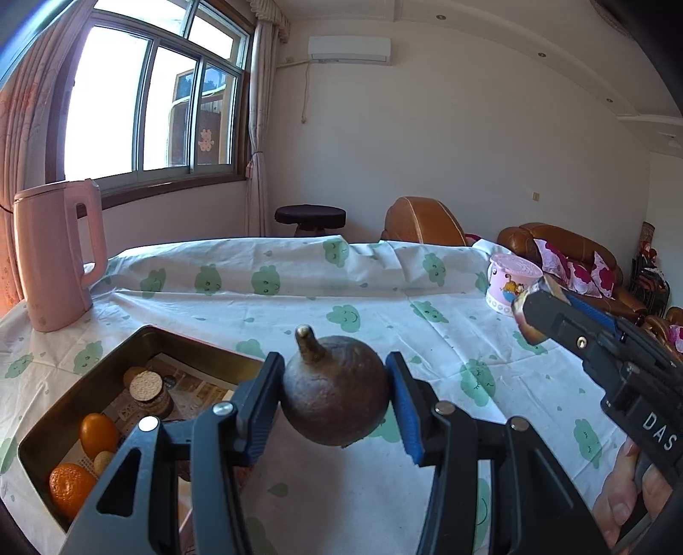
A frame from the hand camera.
Prompt: Camera distance of the brown stemmed fruit near (335, 404)? Tell me briefly.
Response: Looks like 3.5 in.

Prompt: camera to the tin near (128, 350) distance pls
Tell me briefly.
Response: About 7.3 in from the camera.

Prompt: Looking at this photo, is the surface at (512, 336) or the surface at (383, 124) farther from where the picture was taken? Answer in a sentence.
Response: My answer is the surface at (383, 124).

Prompt: I'd like the distance from the camera to the bench near (299, 299). Tell me briefly.
Response: About 14.8 in from the camera.

Prompt: Measure the brown stemmed fruit near (335, 404) to the tin near (128, 350), straight line. Tell me briefly.
Response: approx 8.5 in

Prompt: The surface at (256, 214) nearer to the lens than the surface at (194, 113)? (Y/N)
Response: N

Prompt: need distance the surface at (512, 336) to the bench near (299, 299)
Tell me briefly.
Response: Best guess: 12.7 in.

Prompt: Judge whether the surface at (539, 346) lies more than 9 in away from the camera. (Y/N)
Response: Y

